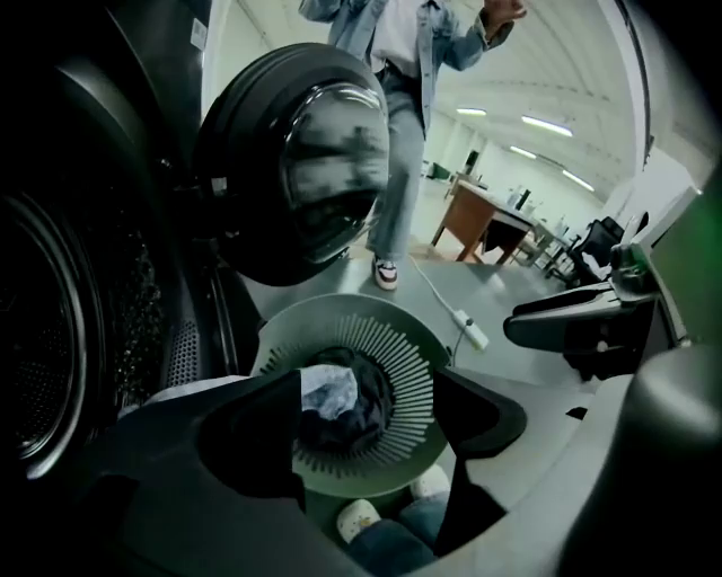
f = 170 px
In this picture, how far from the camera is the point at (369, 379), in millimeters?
I'd estimate 384 millimeters.
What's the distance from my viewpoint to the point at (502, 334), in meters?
It's 0.721 meters away.
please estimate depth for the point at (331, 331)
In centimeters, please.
About 41.4 centimeters from the camera.
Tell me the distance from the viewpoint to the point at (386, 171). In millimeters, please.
Around 382 millimeters.
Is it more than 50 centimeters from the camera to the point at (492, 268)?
Yep
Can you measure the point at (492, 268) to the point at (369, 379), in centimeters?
Straight line: 130.9 centimeters.
